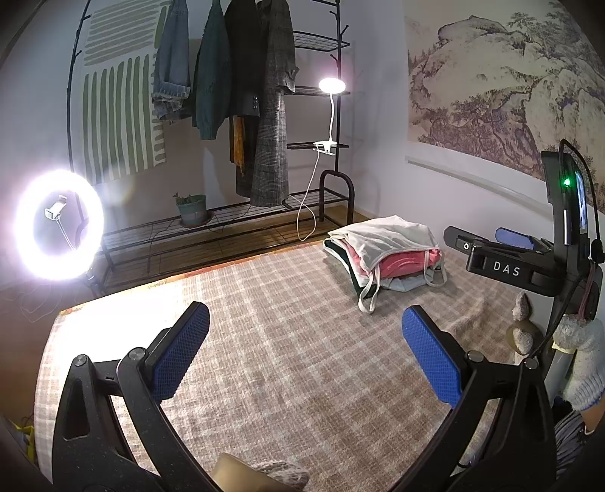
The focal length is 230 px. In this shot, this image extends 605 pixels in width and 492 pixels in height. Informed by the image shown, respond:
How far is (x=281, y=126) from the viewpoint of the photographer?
0.86 metres

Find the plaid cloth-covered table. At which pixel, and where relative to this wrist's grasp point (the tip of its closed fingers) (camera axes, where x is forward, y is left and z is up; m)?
(284, 322), offset (0.274, 0.033, -0.110)

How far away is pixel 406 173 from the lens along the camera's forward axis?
1.29 metres

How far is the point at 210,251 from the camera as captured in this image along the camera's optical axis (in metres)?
1.25

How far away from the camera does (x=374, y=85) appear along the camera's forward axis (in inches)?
48.80

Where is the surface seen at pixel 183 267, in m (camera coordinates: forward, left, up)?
(1.100, 0.619, -0.131)

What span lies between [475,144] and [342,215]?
3.531 feet

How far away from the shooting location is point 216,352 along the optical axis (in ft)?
1.08

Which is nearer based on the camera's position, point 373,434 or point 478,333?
point 373,434

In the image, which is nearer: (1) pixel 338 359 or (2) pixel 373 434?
(2) pixel 373 434

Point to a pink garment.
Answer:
(405, 263)

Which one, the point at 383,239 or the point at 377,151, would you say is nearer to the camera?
the point at 383,239

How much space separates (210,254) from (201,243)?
0.15 m

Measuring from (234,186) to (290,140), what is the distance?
0.47 meters

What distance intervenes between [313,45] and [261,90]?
27.48 inches

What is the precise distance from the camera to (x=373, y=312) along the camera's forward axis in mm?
417

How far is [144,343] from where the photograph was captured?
0.33 metres

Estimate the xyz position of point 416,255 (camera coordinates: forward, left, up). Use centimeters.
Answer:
(50.0, -26.5, -3.2)

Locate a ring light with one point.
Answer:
(59, 225)

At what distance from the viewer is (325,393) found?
10.85 inches
